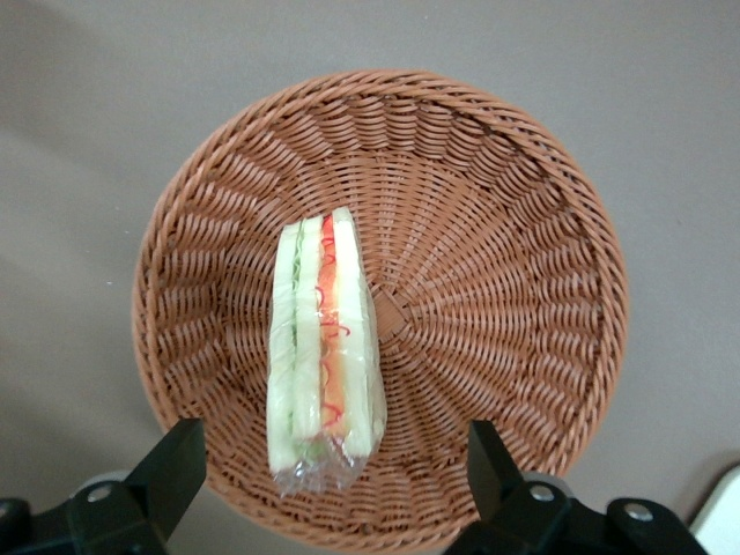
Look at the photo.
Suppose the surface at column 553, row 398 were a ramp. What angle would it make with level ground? 65 deg
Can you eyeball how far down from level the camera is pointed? 83 deg
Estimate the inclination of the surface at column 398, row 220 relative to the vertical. 87 deg
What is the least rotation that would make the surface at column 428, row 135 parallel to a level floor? 63 deg
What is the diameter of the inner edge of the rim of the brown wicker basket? 271 mm
